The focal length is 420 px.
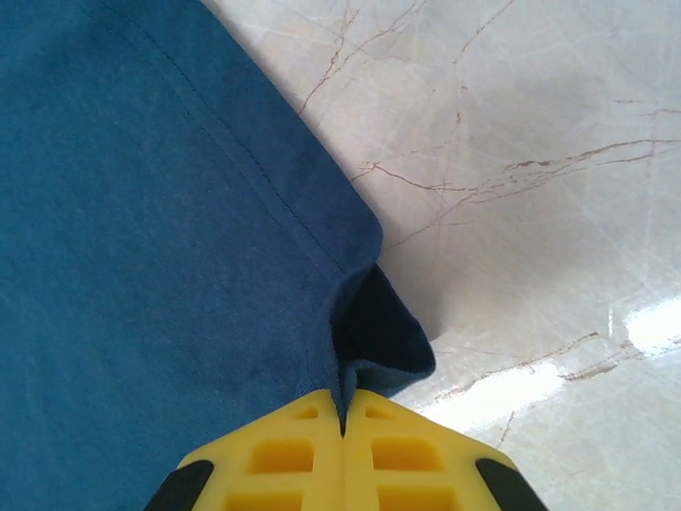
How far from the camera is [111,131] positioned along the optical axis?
0.140 metres

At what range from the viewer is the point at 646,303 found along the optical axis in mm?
96

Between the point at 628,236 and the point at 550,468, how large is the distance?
0.068 meters

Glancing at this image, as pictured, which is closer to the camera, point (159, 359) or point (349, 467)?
point (349, 467)

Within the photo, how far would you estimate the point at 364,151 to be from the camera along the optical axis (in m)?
0.112

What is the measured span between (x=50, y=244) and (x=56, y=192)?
0.073 ft

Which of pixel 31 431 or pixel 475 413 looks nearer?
pixel 475 413

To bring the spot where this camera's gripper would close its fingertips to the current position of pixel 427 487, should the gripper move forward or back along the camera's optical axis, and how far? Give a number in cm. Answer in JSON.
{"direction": "back", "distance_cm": 3.6}

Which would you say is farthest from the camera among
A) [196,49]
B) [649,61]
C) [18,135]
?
[18,135]

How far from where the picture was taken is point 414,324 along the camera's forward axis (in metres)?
0.117

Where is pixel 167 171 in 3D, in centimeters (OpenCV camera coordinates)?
(-5.5, -2.8, 13.5)

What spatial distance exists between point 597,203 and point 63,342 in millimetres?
199

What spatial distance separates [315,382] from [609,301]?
0.084 metres

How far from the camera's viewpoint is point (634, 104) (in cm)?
8.7

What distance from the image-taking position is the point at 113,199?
14.7 cm

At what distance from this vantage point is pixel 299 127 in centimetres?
11.6

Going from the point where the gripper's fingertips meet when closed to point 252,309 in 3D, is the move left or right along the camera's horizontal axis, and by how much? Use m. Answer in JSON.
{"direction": "left", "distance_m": 0.028}

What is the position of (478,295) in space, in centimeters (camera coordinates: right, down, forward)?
(3.8, 1.0, 11.1)

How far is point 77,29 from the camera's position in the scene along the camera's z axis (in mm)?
133

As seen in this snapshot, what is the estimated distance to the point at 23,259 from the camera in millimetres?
171

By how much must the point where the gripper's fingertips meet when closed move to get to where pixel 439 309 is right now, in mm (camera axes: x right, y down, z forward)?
(27, -21, 23)

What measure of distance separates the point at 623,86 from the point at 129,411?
19.5 cm

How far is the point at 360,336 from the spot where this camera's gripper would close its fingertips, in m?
0.034

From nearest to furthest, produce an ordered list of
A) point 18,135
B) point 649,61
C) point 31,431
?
1. point 649,61
2. point 18,135
3. point 31,431

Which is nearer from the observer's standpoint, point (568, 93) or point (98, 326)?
point (568, 93)

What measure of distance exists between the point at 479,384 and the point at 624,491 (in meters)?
0.045

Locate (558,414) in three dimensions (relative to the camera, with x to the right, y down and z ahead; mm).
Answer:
(60, 42, 111)
